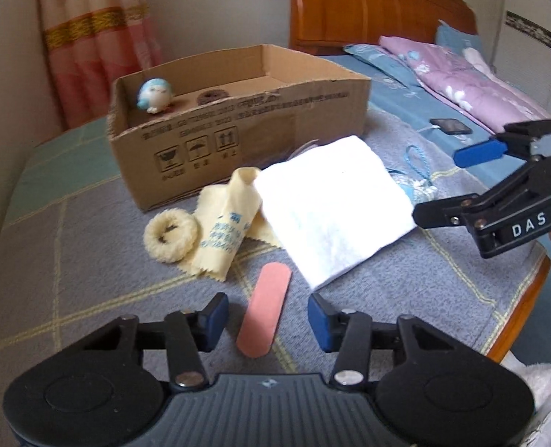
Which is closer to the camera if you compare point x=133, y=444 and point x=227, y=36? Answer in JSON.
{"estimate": "point x=133, y=444"}
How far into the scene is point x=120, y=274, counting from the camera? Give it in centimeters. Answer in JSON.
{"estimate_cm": 17.5}
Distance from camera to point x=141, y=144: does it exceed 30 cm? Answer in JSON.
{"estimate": false}
